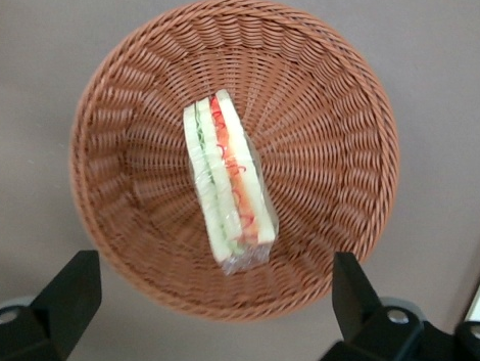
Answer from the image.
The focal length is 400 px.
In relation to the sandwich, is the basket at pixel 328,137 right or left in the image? right
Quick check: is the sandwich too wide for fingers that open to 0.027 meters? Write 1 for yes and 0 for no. 1
